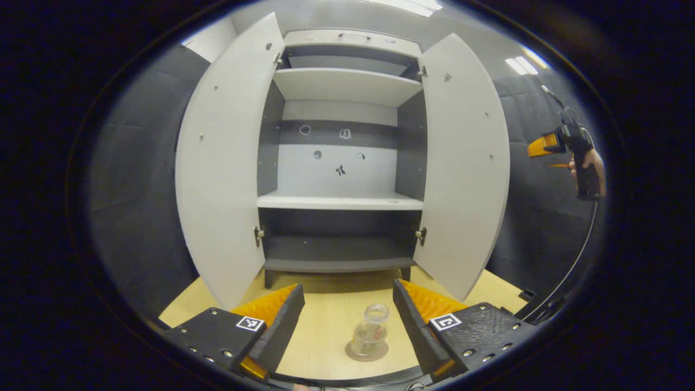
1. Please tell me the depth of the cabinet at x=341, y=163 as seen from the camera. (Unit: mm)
715
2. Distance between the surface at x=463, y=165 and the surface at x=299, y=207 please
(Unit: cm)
41.6
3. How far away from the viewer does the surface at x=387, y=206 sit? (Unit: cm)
47.1
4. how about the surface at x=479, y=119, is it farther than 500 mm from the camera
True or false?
False
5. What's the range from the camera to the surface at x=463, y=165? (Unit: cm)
32.4
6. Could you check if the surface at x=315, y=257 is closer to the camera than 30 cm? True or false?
False
